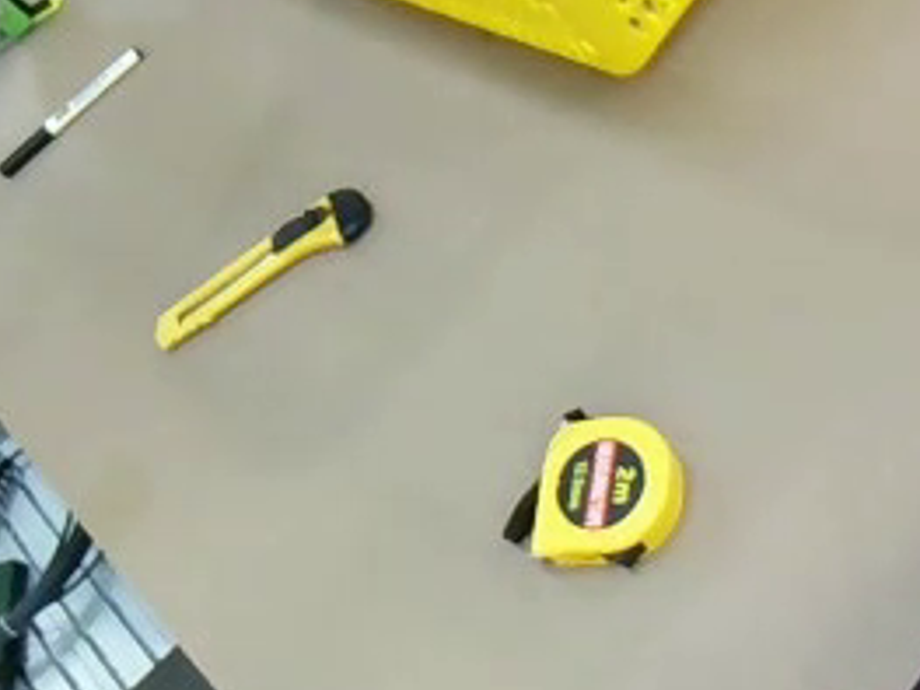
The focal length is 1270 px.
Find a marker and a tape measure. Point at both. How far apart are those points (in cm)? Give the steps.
Marker: pixel (127, 61), depth ≈ 87.0 cm
Tape measure: pixel (610, 495), depth ≈ 49.7 cm
Offset across the image ≈ 38.9 cm
Depth offset = 87.0 − 49.7 = 37.3 cm
Distance = √(offset across the image² + depth offset²) = √(38.9² + 37.3²) = 53.9 cm
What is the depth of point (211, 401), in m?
0.673
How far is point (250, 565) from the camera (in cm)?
60.7
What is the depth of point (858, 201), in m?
0.523
